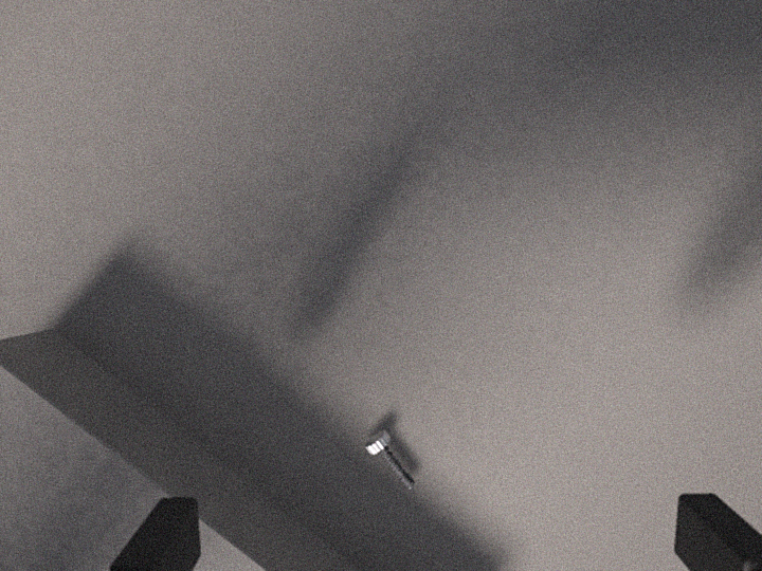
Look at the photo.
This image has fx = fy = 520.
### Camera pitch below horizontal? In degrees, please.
85°.

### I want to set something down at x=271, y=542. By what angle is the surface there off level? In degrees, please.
90°.

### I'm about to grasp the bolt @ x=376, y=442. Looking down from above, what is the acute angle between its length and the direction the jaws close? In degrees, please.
54°.

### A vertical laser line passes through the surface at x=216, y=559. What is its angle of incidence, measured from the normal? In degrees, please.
0°.

